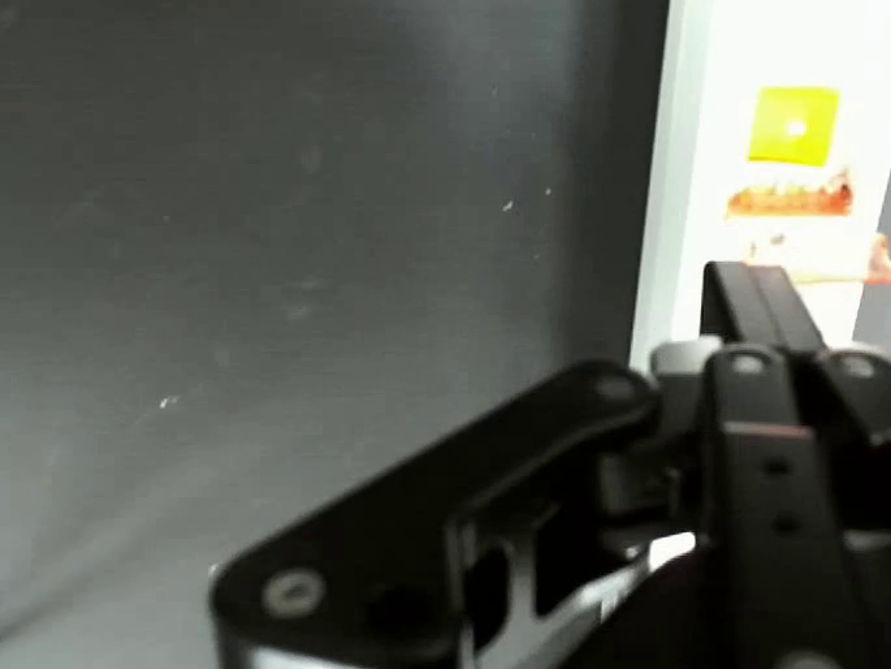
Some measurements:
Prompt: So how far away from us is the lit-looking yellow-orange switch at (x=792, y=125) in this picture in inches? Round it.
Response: I'd estimate 9 inches.

